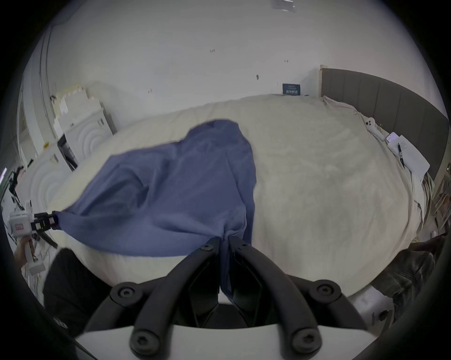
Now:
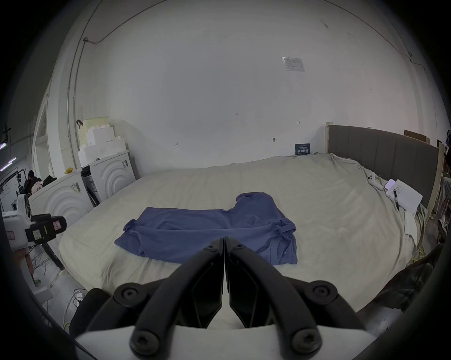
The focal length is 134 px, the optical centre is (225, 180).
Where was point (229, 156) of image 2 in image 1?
[206, 96]
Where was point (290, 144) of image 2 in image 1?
[276, 83]
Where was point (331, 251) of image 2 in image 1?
[313, 194]
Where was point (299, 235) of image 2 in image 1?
[265, 167]
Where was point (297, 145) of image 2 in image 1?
[284, 85]
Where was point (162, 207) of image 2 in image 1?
[124, 151]
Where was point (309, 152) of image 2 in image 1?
[298, 93]
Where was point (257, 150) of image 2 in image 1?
[238, 89]
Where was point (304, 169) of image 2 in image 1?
[289, 104]
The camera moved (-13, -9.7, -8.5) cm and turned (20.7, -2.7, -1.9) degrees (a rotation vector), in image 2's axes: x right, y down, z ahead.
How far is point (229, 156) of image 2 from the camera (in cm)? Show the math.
In image 1: (206, 96)
Lens distortion: too large to triangulate
Depth by eye ≈ 130.9 cm
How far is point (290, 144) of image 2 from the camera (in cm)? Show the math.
In image 1: (276, 83)
Lens distortion: too large to triangulate
Depth by eye ≈ 121.0 cm
